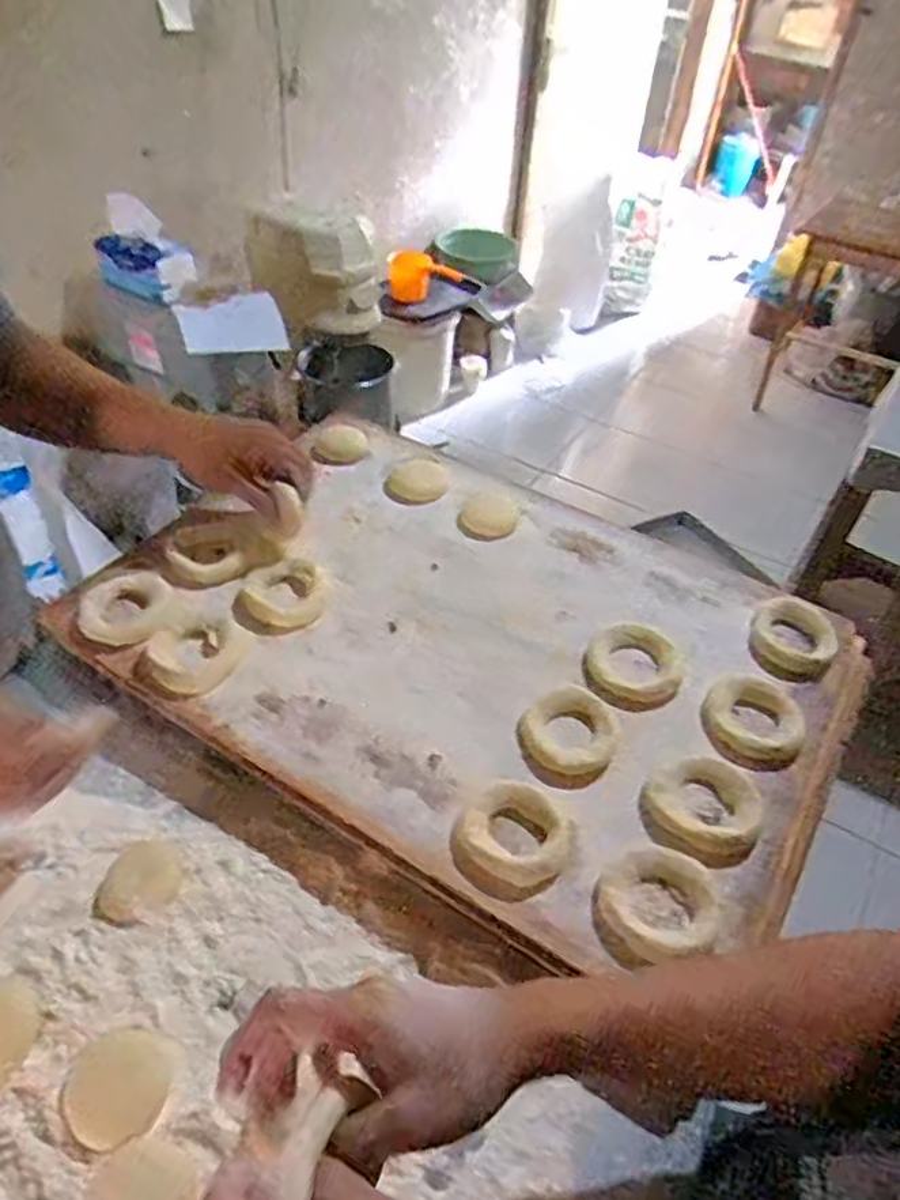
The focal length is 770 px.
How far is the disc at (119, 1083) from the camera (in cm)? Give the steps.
Edge pixels: (111, 1029), (111, 1151)
True span ≈ 7.1 cm
Span in pixels = 1151 − 1029 = 122 px
Depth = focal length × true span / span in pixels = 770 × 7.1 / 122 = 44.8 cm
